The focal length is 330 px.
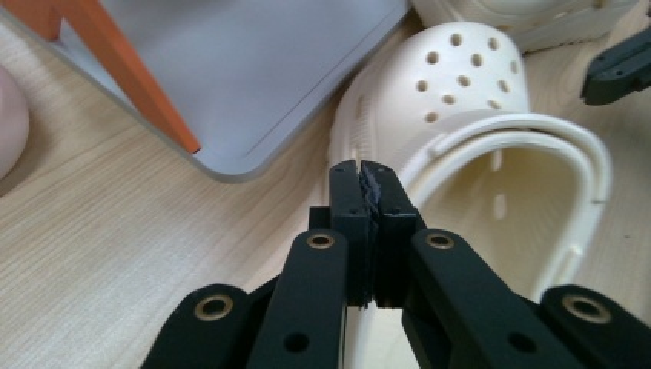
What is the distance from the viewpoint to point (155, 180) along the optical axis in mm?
184

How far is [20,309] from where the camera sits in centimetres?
14.8

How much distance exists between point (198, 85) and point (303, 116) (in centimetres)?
6.7

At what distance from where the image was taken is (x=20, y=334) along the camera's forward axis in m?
0.14

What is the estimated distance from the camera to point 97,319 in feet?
0.50

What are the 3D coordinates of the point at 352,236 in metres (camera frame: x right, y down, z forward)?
(0.006, 0.012, 0.080)

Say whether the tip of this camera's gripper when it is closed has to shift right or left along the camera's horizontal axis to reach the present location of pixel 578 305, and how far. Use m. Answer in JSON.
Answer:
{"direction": "right", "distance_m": 0.035}

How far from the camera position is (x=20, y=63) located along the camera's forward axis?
0.634 ft

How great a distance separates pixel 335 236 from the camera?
0.08m

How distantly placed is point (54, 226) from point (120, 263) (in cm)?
3.8

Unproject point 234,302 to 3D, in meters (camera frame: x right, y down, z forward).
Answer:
(-0.017, 0.021, 0.060)

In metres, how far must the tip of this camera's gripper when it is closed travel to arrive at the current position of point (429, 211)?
0.12

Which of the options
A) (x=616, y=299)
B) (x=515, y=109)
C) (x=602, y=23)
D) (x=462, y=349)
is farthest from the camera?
(x=602, y=23)

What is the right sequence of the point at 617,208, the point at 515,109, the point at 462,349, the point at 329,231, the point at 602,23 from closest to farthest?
the point at 462,349 < the point at 329,231 < the point at 515,109 < the point at 617,208 < the point at 602,23

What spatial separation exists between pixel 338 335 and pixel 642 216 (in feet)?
1.06

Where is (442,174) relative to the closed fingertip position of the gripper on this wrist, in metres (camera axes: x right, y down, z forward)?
(0.033, -0.006, 0.009)

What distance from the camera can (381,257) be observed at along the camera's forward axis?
0.08m

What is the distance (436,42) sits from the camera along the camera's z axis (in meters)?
0.19

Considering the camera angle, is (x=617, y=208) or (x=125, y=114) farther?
(x=617, y=208)

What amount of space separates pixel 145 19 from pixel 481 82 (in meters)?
0.21

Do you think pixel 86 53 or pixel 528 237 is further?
pixel 86 53

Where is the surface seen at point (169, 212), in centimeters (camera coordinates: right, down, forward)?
(-8.4, 1.5, 17.9)

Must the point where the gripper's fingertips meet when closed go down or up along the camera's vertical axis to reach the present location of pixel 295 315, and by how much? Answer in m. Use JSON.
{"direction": "down", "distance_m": 0.020}

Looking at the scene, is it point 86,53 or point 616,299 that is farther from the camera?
point 616,299

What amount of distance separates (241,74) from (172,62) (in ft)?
0.14

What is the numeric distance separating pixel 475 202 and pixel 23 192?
0.841 feet

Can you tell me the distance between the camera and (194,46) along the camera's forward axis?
0.710ft
